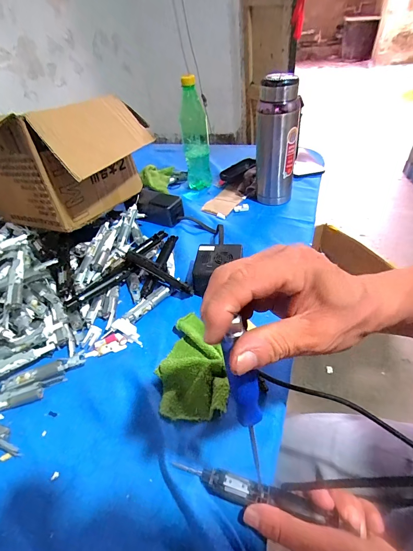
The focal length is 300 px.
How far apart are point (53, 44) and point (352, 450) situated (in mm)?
1747

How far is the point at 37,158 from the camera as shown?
1.482ft

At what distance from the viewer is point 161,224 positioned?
632 mm

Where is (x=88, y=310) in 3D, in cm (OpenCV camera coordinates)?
(-17.9, 5.3, 45.2)

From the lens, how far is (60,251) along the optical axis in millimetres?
533

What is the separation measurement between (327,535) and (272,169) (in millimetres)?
562

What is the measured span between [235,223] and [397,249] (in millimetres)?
1161

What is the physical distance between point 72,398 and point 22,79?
1368 mm

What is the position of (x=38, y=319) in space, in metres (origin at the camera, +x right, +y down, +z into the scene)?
(-0.251, 0.065, 0.445)

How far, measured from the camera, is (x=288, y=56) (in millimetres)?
1489

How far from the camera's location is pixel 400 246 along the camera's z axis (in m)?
1.412

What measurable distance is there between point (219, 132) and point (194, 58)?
423 mm

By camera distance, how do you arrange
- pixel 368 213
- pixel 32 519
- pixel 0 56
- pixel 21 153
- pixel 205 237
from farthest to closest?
1. pixel 368 213
2. pixel 0 56
3. pixel 205 237
4. pixel 21 153
5. pixel 32 519

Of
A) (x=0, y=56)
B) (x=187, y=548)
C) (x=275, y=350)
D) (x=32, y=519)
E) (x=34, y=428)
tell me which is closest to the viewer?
(x=275, y=350)

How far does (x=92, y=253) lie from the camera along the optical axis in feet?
1.704

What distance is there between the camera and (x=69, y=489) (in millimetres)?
301

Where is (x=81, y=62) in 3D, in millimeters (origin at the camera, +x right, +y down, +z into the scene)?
(-619, -1053, 1472)

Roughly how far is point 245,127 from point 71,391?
2003 mm

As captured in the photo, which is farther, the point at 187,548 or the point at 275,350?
the point at 187,548

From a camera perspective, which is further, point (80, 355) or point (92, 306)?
point (92, 306)

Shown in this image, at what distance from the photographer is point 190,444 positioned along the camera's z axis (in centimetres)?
31.4

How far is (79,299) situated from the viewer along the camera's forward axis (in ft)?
1.495

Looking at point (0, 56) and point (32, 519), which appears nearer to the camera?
point (32, 519)
